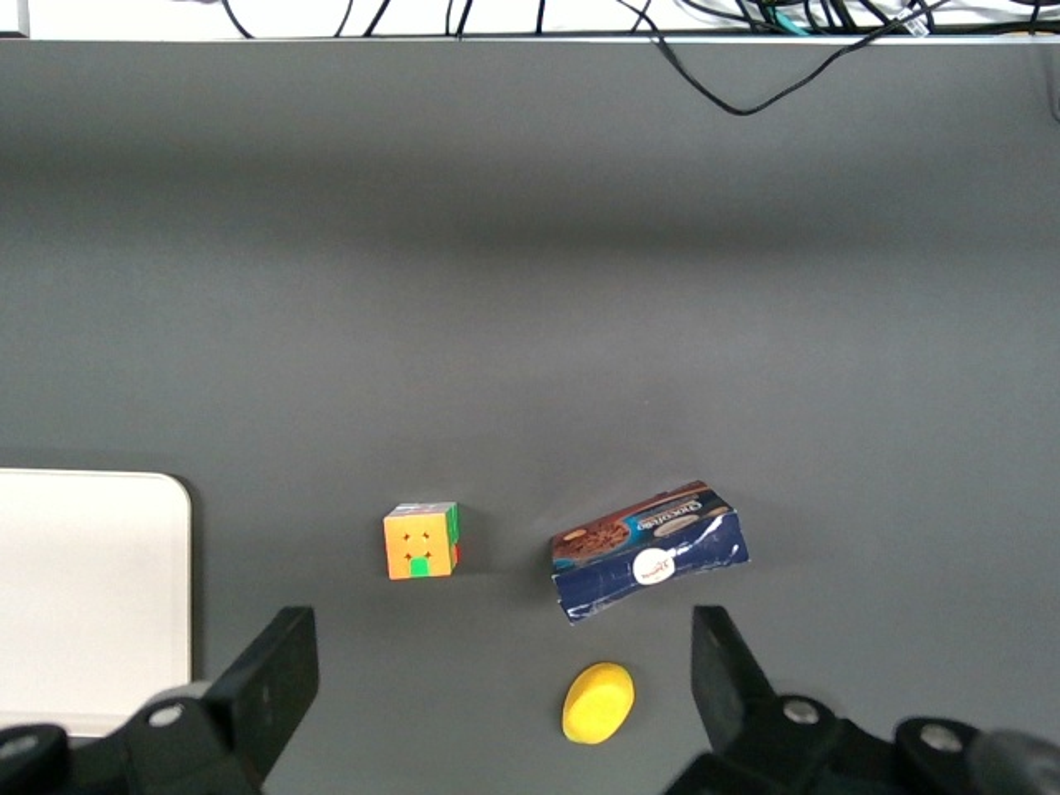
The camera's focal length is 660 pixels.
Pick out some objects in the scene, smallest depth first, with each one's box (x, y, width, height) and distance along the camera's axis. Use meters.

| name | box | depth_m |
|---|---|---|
| colorful puzzle cube | [384, 502, 75, 78] | 0.571 |
| yellow lemon | [563, 662, 71, 82] | 0.613 |

